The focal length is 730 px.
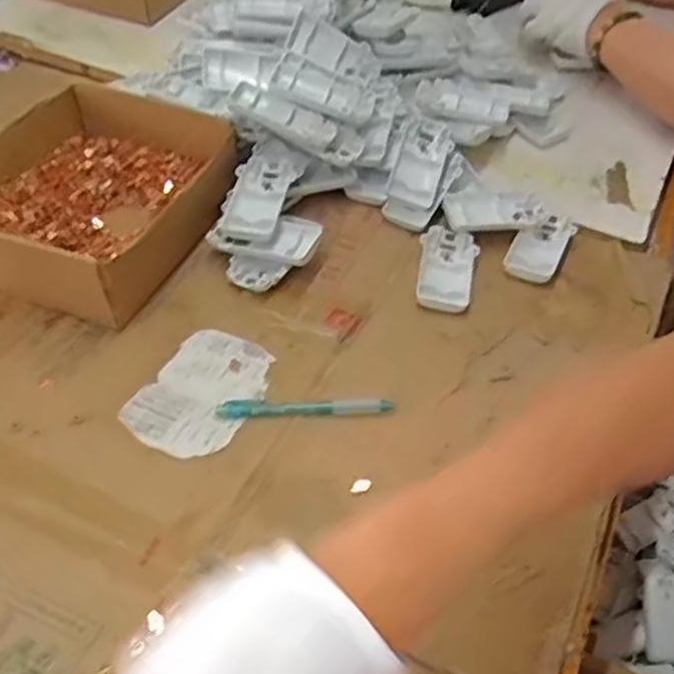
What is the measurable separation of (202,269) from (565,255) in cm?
32.5

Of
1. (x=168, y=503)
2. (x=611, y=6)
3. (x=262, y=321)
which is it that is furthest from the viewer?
(x=611, y=6)

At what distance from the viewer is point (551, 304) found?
633mm

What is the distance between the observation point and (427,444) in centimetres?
53.4

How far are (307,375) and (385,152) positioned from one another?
0.848ft

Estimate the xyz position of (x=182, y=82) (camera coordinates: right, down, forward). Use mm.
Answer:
(-142, -233, 719)

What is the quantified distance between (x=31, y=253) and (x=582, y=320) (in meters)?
0.439

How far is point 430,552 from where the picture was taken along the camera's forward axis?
47.7 centimetres

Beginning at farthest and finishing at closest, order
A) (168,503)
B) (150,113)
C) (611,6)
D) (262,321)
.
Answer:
1. (611,6)
2. (150,113)
3. (262,321)
4. (168,503)

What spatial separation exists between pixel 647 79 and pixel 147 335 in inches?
22.58

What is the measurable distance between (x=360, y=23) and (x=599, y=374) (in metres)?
0.457

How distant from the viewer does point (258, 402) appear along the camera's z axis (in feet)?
1.785

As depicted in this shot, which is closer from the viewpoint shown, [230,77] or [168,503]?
[168,503]

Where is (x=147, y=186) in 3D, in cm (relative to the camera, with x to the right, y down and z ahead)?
(-17.1, -13.4, 69.6)

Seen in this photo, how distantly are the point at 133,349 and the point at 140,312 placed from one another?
0.110 feet

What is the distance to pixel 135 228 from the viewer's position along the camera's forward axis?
0.665m

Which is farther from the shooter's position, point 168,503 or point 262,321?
point 262,321

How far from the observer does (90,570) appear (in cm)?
46.0

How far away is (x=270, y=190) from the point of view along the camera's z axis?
26.18 inches

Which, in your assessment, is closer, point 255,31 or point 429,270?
point 429,270

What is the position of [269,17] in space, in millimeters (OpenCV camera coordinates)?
(-62, -298, 732)

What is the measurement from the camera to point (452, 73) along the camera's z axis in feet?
2.607

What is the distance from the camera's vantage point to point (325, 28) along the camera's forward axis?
0.736 m
